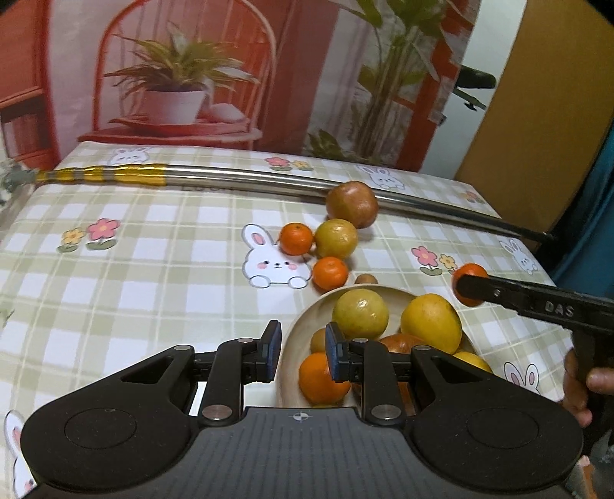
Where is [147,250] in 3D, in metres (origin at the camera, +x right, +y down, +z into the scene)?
(-0.156, -0.008, 0.254)

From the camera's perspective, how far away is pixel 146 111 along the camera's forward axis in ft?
1.594

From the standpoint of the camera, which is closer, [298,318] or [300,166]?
[298,318]

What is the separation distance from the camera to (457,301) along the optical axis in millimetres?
304

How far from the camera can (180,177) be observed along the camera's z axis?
12.87 inches

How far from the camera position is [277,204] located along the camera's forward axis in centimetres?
35.5

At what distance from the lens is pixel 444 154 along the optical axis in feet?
3.209

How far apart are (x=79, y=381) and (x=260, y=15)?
62.4 cm

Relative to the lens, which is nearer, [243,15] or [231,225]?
[231,225]

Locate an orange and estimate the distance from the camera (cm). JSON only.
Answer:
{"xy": [320, 378], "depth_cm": 17.7}

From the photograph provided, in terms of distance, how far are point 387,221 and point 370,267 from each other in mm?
105

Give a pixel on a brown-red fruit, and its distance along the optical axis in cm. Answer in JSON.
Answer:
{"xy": [352, 204], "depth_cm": 31.2}

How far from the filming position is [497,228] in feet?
1.480

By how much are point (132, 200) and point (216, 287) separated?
0.169 meters

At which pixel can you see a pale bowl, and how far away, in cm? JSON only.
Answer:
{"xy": [302, 322], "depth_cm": 22.0}

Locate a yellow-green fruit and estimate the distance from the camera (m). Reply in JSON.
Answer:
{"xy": [336, 237], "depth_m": 0.279}

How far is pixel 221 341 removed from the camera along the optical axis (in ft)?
0.694

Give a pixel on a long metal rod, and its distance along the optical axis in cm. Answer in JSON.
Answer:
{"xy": [269, 179], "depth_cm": 35.2}

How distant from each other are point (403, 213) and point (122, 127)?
597 mm

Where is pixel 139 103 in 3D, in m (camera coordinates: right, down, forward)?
(-0.350, -0.326, 0.466)

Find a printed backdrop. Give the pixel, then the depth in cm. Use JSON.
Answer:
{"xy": [173, 77], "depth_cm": 45.2}

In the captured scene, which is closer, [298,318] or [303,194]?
[298,318]

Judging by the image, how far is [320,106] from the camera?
593 millimetres
